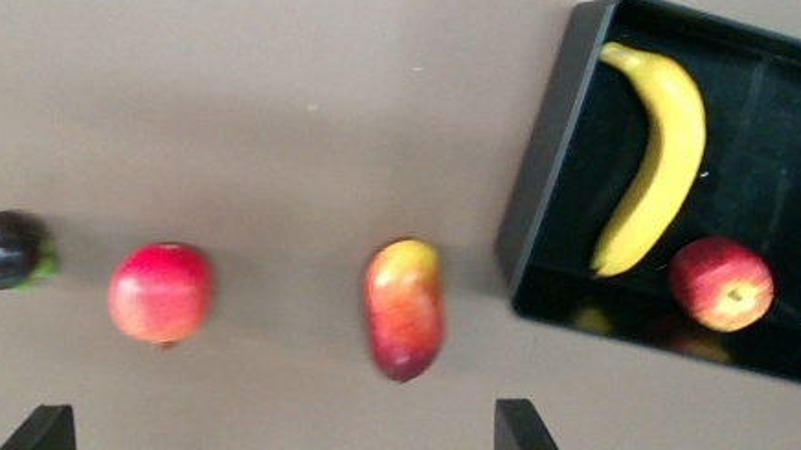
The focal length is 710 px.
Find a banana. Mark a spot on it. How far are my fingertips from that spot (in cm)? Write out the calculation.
Where the fingertips would meet: at (289, 418), depth: about 16.4 cm
Banana: at (665, 177), depth: about 55.1 cm
Forward = object depth - fingertip depth = 55.1 - 16.4 = 38.7 cm
Right of the fingertips: about 26.8 cm
Down from the fingertips: about -4.1 cm
Straight-line distance = sqrt(forward^2 + right^2 + down^2) = sqrt(38.7^2 + 26.8^2 + (-4.1)^2) = 47.3 cm
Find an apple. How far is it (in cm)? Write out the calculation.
Pixel: (722, 283)
Edges: (689, 314), (752, 252)
Size in pixels = sqrt((752 - 689)^2 + (314 - 252)^2) = 88 px
Actual size: about 6.9 cm
Depth = focal length * actual size / size in pixels = 710 * 6.9 / 88 = 55.7 cm
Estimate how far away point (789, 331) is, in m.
0.618
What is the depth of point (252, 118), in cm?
58.0
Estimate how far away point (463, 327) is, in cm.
62.9
